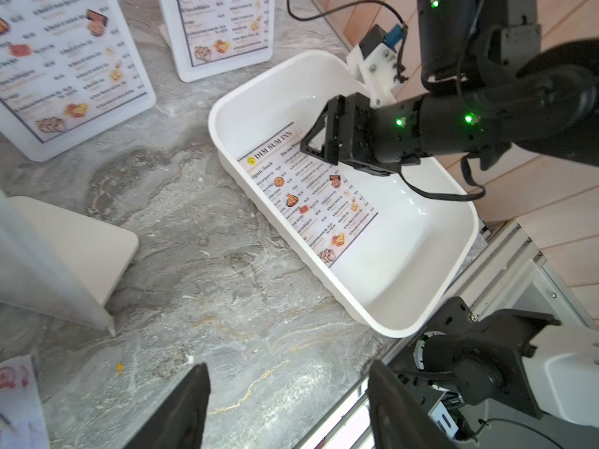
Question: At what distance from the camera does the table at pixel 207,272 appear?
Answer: The depth of the table at pixel 207,272 is 0.312 m.

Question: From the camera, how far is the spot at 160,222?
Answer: From the viewpoint of this photo, the spot at 160,222 is 0.313 m away.

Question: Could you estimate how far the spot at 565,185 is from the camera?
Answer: Along the camera's viewing axis, the spot at 565,185 is 0.419 m out.

